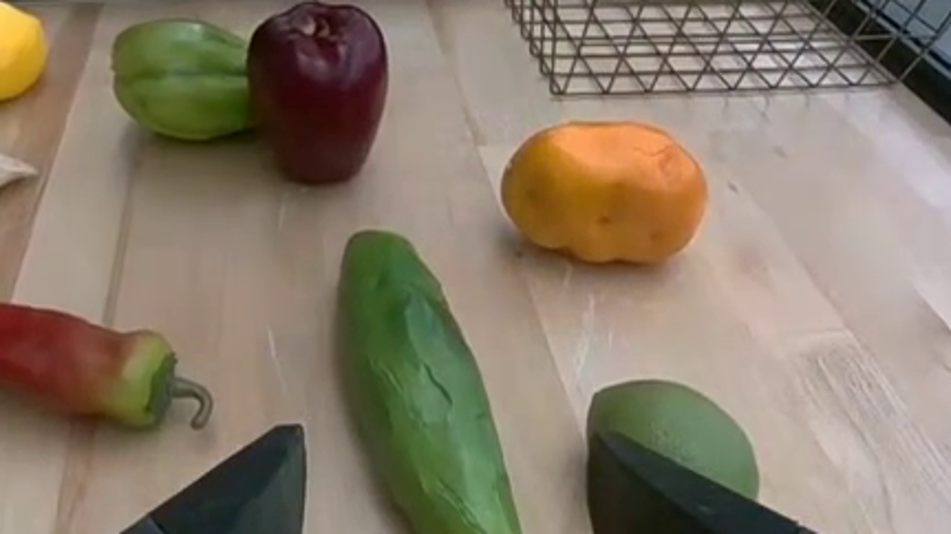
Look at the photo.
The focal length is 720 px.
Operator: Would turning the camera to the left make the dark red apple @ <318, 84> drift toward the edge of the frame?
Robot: no
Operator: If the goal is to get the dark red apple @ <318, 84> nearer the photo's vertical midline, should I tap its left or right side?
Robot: left
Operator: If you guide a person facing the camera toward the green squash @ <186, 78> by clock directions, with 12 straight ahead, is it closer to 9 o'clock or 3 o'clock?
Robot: 3 o'clock
